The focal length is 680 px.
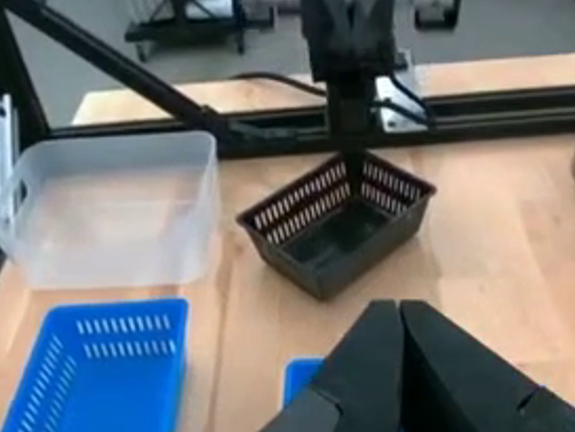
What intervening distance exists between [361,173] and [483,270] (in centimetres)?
15.4

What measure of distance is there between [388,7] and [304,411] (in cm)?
46.9

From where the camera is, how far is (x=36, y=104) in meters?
0.728

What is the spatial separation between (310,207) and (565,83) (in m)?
0.376

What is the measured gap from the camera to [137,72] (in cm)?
69.7

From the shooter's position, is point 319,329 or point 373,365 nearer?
point 373,365

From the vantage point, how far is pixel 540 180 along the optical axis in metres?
0.669

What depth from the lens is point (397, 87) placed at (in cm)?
75.6

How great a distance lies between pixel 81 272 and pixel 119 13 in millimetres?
2616

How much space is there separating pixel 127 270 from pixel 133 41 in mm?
2202

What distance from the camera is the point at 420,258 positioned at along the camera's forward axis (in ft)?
1.994

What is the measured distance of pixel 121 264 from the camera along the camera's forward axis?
0.608 metres

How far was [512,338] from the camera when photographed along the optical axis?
0.527 meters

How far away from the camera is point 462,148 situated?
725 millimetres

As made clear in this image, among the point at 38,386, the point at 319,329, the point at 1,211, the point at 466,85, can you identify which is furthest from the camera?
the point at 466,85

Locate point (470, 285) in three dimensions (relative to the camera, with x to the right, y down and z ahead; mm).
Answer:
(157, 59, 576)

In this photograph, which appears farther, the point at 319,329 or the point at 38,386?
the point at 319,329

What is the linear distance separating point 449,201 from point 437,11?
201mm

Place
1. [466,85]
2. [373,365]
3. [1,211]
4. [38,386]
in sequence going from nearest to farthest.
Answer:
[373,365]
[38,386]
[1,211]
[466,85]

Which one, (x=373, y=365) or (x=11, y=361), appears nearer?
(x=373, y=365)

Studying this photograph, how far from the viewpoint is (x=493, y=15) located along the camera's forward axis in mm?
2721

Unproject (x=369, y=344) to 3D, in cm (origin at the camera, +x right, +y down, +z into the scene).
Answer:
(1.0, 1.6, 8.6)

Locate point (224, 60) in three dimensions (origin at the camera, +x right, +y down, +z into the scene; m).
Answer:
(-0.230, -0.577, 2.544)
